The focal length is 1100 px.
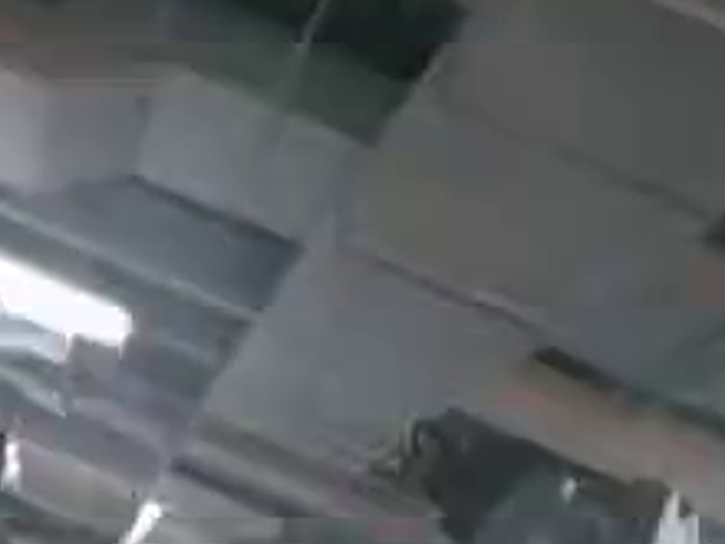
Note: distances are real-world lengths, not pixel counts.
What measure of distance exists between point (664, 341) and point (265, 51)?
230.3 centimetres

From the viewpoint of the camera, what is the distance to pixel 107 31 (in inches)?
187.27

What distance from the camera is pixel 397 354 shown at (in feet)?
17.500

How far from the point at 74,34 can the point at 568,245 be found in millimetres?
2310

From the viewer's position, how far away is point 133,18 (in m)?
4.815

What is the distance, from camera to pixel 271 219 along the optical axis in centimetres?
545.4

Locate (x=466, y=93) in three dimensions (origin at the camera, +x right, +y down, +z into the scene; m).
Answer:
(0.319, -0.576, 3.594)

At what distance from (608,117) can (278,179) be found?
203.5 centimetres

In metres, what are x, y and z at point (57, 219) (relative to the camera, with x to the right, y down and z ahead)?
(-1.666, -0.285, 5.785)

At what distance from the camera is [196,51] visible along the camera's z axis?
479.5 cm

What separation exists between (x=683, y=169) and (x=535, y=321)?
117.7 centimetres

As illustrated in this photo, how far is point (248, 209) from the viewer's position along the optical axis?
5.464m

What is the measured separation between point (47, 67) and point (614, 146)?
2.442 metres

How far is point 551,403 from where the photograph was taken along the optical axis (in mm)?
5933

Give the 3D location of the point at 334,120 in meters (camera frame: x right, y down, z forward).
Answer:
(-0.135, -0.660, 4.767)

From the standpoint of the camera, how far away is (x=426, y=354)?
5.225 m

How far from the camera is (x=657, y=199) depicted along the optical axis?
3.723 m
